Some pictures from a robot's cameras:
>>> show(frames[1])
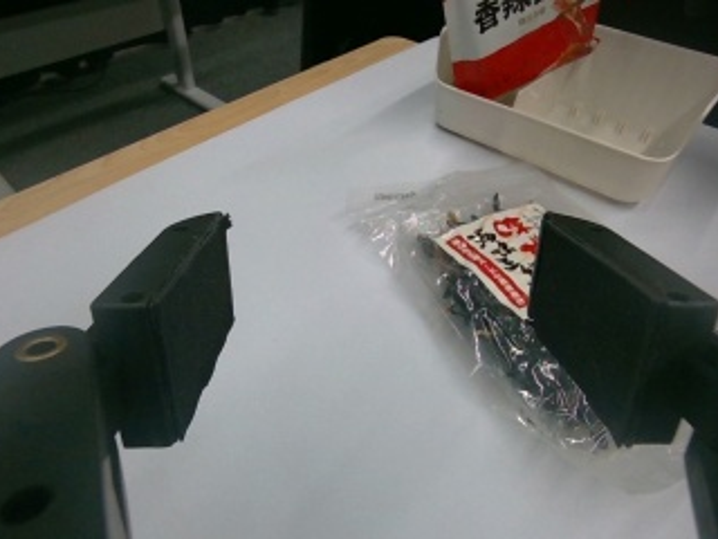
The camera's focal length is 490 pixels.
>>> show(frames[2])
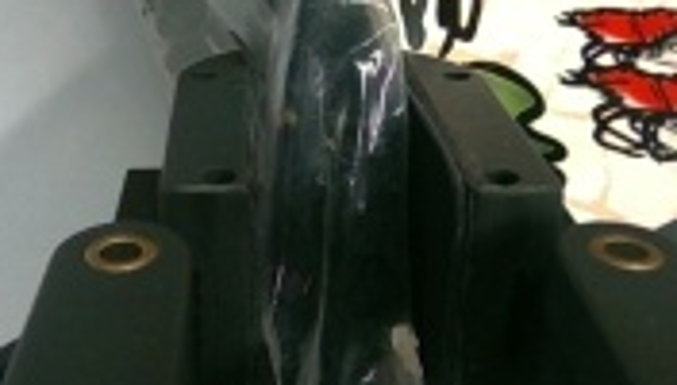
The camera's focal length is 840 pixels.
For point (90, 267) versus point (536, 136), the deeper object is point (536, 136).
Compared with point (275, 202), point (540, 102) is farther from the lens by 30 mm.
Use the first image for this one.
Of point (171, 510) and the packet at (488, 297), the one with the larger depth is the packet at (488, 297).
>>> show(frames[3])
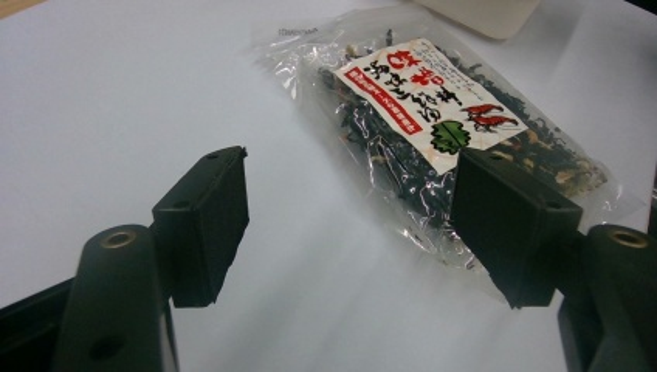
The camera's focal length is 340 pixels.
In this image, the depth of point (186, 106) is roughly 249 mm.
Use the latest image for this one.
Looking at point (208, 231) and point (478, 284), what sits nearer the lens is point (208, 231).
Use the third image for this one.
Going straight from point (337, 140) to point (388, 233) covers 80 mm.
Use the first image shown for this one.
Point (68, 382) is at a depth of 63 mm.
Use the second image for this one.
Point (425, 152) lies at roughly 89 mm from the camera.
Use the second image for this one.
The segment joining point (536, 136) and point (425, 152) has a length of 28 mm.
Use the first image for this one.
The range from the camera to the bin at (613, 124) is 506 mm.
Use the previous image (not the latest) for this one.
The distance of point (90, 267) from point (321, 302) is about 28 mm.
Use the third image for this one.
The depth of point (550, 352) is 191 mm.
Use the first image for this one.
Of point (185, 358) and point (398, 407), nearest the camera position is point (185, 358).
